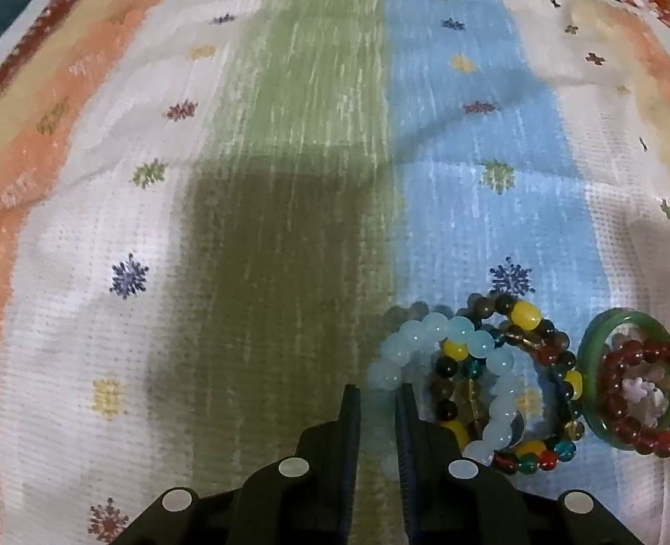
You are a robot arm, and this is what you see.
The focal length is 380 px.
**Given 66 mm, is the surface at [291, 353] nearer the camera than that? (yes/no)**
No

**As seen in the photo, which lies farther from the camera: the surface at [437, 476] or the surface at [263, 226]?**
The surface at [263, 226]

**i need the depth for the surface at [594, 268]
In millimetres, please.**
167 mm

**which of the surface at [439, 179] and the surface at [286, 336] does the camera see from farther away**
The surface at [439, 179]

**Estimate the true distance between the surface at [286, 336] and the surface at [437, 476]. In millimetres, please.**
96 mm

